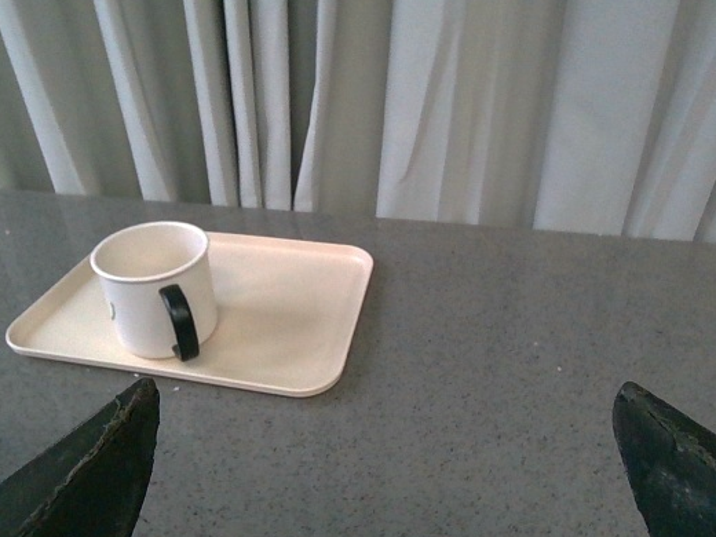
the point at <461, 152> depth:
24.4 inches
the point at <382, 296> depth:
21.6 inches
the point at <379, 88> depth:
24.3 inches
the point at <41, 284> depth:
22.3 inches
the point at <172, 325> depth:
16.2 inches
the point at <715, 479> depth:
3.0 inches
